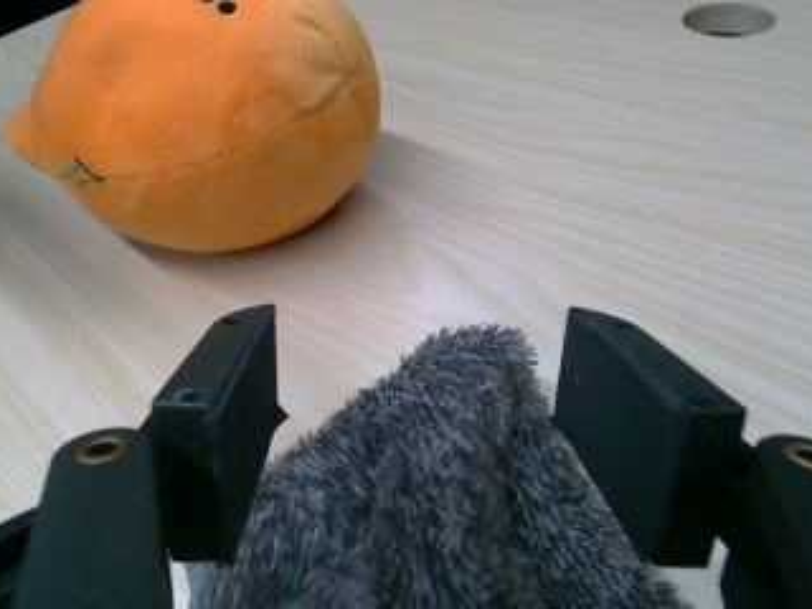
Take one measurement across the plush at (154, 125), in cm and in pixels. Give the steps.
True span ≈ 15.0 cm
Edges: (8, 125), (376, 125)
Apparent span = 376 - 8 = 368 px
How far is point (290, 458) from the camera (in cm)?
15.1
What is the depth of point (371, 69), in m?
0.21
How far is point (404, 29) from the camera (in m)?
0.39
